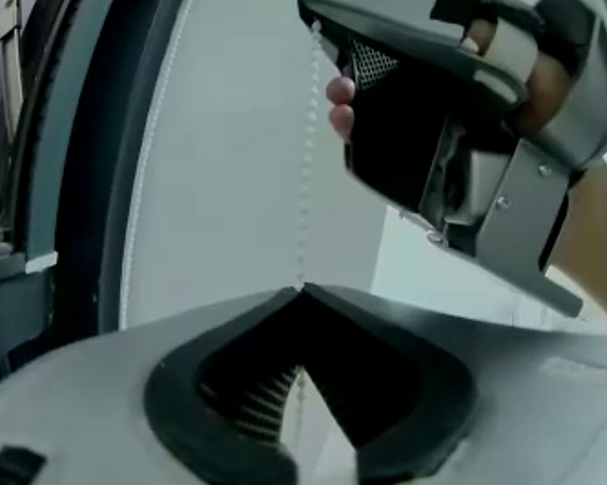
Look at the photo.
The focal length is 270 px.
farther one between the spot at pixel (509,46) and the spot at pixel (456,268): spot at pixel (456,268)
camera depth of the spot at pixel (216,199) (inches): 9
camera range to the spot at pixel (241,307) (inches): 4
